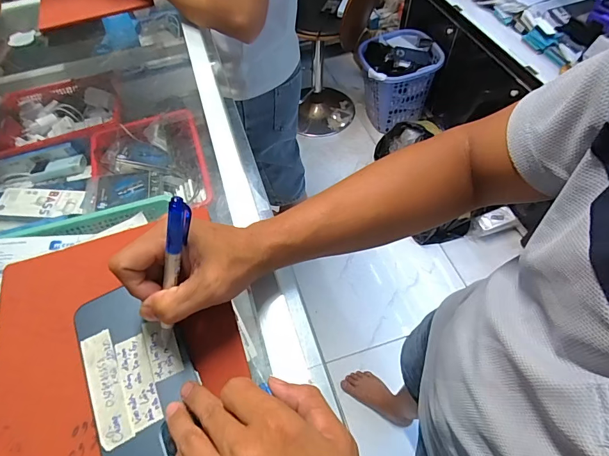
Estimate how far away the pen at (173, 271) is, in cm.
28.2
